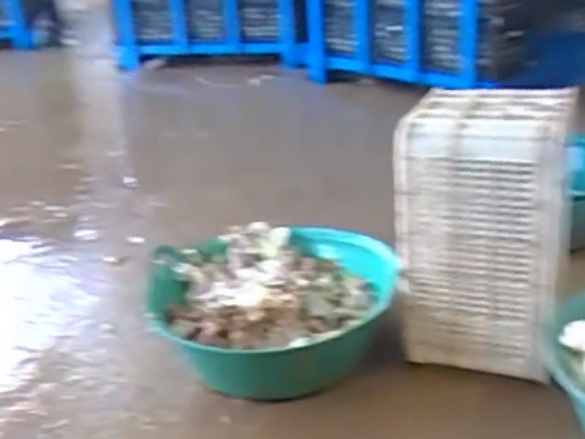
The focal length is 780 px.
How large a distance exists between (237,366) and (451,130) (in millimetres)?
628

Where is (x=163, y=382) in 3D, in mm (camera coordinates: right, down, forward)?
(-285, 360, 1734)

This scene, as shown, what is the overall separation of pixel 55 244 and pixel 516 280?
1786 millimetres

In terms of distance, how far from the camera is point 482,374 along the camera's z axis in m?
1.664

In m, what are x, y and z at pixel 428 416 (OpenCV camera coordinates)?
(0.278, 0.401, 1.577)

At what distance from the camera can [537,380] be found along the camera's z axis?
1612 millimetres

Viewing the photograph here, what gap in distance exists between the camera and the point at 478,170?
4.974 ft

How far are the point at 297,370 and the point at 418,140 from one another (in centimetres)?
51.9

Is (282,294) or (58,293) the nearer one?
(282,294)

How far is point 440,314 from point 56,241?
64.86 inches

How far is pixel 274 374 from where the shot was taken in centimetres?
156.7

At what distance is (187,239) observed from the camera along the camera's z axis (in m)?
2.601

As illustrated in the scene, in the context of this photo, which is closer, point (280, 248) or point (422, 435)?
point (422, 435)

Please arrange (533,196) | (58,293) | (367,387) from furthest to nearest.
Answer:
(58,293) > (367,387) > (533,196)

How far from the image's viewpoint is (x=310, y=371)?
157.4cm

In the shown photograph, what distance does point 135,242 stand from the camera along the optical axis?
2.660 meters

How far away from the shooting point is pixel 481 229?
1.582 m

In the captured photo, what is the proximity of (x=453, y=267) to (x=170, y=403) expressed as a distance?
0.662 m

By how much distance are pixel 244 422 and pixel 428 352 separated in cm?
43.0

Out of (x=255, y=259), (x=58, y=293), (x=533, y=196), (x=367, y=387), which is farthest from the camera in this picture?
(x=58, y=293)

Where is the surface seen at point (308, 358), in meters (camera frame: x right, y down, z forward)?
(0.032, 0.272, 1.524)

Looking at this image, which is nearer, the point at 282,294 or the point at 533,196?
the point at 533,196

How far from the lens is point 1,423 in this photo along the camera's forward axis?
66.01 inches
